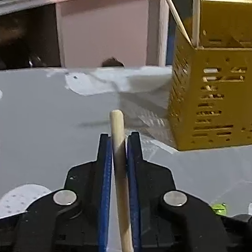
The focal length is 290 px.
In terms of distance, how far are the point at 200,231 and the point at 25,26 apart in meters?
1.14

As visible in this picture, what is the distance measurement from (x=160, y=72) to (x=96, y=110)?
0.14 m

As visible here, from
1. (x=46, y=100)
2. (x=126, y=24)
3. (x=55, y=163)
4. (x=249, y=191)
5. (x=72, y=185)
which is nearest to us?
(x=72, y=185)

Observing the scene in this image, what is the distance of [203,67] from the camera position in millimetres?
273

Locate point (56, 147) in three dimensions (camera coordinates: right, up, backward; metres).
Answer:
(-0.081, -0.027, -0.332)

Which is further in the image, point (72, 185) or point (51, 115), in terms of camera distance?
point (51, 115)

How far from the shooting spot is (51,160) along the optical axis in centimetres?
31.7

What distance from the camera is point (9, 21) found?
977 millimetres

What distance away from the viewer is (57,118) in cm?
37.6

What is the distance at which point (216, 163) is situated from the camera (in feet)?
1.05

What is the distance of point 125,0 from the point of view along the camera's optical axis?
1.24 metres

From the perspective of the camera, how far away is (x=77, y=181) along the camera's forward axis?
3.70 inches

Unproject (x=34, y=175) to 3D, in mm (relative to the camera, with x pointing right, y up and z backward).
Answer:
(-97, -56, -298)

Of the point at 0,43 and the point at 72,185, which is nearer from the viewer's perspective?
the point at 72,185

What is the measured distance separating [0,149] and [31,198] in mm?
87

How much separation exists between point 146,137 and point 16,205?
17.2 centimetres

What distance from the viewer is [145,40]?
4.890ft
